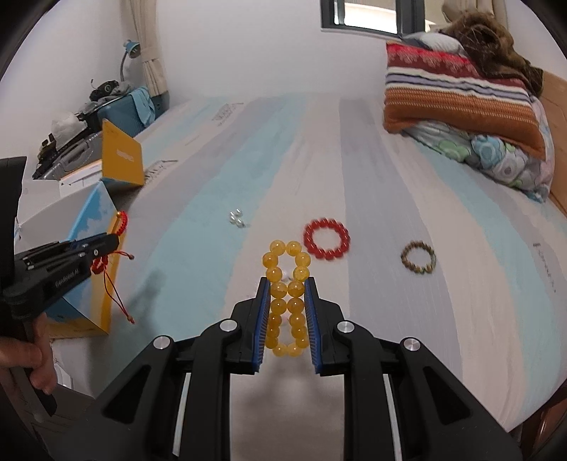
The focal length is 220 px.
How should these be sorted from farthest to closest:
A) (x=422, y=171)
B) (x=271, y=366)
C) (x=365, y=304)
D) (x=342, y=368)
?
(x=422, y=171) > (x=365, y=304) > (x=271, y=366) > (x=342, y=368)

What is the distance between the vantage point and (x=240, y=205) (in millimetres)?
385

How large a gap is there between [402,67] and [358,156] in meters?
0.494

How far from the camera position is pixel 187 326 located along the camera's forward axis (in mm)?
220

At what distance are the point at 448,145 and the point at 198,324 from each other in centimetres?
86.7

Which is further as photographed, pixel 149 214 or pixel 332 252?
pixel 149 214

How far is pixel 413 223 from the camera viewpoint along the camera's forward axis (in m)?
0.339

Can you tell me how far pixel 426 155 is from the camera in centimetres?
58.5

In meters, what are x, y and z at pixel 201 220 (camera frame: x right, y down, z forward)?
(-0.152, -0.018, 0.356)

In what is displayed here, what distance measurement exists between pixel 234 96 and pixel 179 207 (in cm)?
95.2

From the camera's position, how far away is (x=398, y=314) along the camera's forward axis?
0.225 meters

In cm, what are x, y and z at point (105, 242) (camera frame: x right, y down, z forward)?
(-18.1, 1.1, 15.6)

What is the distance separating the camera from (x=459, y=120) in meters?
0.492

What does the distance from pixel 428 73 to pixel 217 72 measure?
3.494ft

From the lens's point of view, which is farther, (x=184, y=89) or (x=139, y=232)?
(x=184, y=89)

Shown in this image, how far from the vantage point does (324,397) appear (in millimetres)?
165

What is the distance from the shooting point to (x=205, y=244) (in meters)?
0.314
